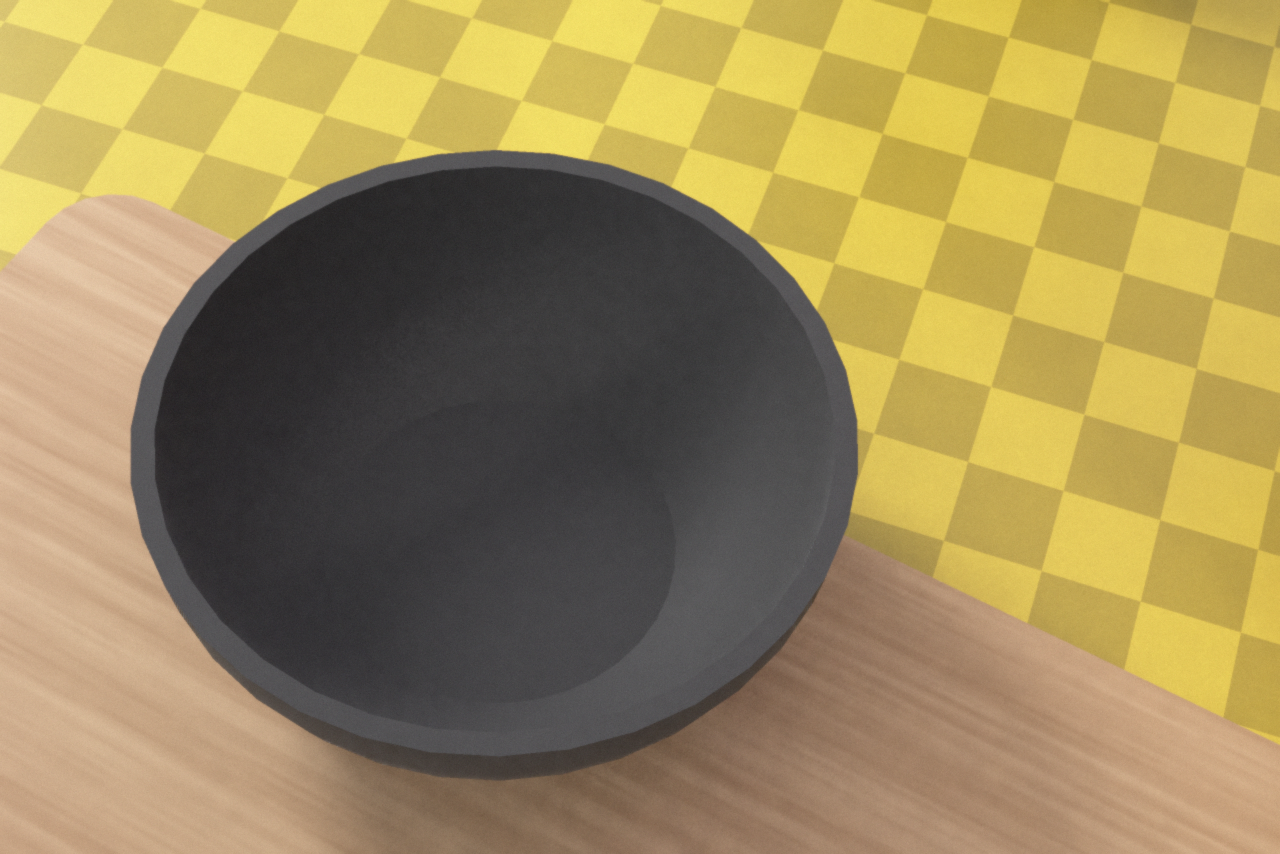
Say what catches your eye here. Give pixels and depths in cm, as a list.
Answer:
- bowl (494, 462): 30.4 cm

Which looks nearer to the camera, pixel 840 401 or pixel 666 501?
pixel 840 401

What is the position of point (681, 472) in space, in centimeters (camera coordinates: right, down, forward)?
(0.6, 0.6, 30.2)

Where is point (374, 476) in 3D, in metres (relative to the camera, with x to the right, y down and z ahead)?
(-0.037, 0.007, 0.302)

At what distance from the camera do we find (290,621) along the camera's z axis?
28.3 cm

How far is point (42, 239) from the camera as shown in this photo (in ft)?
1.078

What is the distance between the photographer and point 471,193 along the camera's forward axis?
29.9 cm

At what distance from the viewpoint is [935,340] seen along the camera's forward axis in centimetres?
32.5

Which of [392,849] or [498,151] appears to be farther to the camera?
[498,151]

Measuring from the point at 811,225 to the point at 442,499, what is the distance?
3.06 inches

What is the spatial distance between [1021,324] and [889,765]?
78mm

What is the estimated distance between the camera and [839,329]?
0.326 metres

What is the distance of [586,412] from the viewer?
0.309 m

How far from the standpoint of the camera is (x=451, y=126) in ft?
1.133

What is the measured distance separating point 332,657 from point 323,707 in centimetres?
3.4

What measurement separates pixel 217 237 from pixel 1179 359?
0.148m

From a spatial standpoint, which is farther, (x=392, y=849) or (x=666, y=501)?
(x=666, y=501)

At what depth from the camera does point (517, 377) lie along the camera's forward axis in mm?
310
